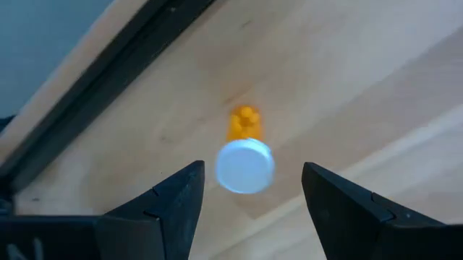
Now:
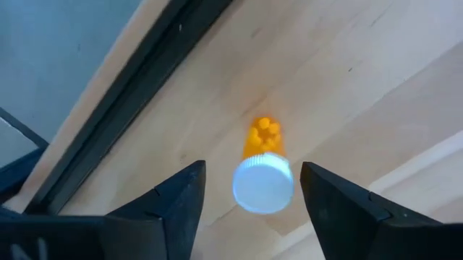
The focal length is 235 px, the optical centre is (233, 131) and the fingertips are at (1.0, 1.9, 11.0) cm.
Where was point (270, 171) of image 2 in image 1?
[253, 155]
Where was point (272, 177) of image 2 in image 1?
[254, 161]
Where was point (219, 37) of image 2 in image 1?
[207, 28]
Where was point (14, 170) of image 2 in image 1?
out of view
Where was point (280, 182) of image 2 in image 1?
[261, 166]
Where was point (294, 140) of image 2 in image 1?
[274, 129]
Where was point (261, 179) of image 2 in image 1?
[244, 162]
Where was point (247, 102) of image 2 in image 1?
[231, 92]
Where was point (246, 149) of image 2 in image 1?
[228, 134]
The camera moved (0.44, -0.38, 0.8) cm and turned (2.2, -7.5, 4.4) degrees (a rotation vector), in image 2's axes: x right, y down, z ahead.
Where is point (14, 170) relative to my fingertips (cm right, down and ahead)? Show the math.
Same point in image 1: out of view, so can't triangulate
Estimated depth ≈ 21.3 cm
Right of the camera ≈ -20.2 cm
Down from the camera ≈ 3.5 cm
Offset = (right, down, depth) - fingertips = (-20.2, 3.5, 21.3) - (1.0, 1.9, 11.0) = (-21.2, 1.6, 10.3) cm
Would closing now pinch that exact spot? no
